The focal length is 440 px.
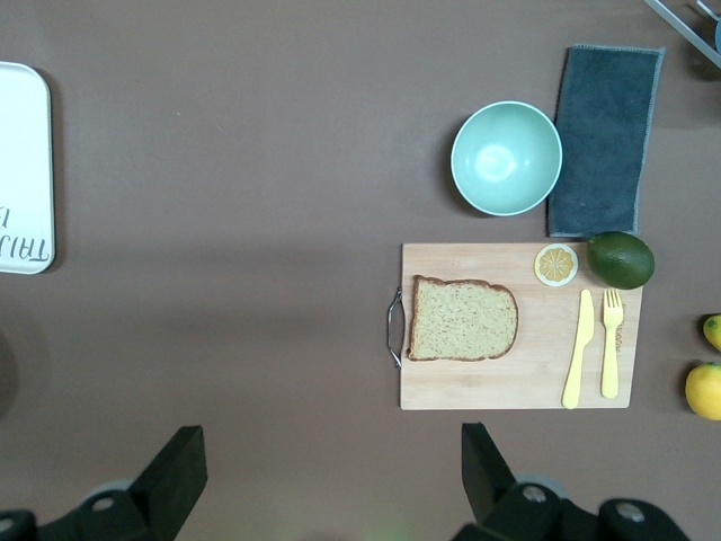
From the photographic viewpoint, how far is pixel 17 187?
0.567 meters

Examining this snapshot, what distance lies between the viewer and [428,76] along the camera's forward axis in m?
0.550

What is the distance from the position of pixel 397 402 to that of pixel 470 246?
9.66 inches

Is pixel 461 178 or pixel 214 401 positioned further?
pixel 214 401

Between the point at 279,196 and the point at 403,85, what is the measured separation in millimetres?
214

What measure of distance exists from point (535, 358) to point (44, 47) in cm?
75.9

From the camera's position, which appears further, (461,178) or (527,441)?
(527,441)

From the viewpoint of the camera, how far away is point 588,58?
542 mm

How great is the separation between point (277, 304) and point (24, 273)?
34.6 cm

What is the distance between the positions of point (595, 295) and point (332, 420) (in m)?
0.407

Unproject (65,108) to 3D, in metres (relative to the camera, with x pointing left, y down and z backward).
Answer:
(0.381, -0.210, -0.553)

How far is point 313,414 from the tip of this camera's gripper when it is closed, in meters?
0.490

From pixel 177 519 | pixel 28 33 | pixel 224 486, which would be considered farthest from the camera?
pixel 224 486

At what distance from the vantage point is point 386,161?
0.568m

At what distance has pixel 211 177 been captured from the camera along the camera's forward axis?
1.869 ft

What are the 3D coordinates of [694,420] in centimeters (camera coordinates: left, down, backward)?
(-48.8, 21.9, -63.5)

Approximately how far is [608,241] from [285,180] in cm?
41.4

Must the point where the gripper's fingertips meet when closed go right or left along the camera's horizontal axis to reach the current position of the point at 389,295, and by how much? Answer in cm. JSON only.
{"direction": "right", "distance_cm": 4.7}

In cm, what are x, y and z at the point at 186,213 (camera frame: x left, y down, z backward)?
(23.5, -7.8, -57.8)

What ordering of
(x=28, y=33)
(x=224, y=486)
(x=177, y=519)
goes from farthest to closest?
(x=224, y=486)
(x=28, y=33)
(x=177, y=519)

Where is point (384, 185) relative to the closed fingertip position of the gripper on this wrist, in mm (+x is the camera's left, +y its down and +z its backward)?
(-39, -174, -410)

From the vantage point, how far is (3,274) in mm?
590

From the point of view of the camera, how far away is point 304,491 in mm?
650

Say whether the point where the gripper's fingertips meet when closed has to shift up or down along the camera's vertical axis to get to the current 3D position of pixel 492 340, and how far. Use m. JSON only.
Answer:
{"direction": "down", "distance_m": 0.035}

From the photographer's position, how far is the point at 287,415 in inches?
24.74

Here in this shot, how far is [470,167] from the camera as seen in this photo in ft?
1.823

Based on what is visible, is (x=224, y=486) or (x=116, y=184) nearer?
(x=116, y=184)
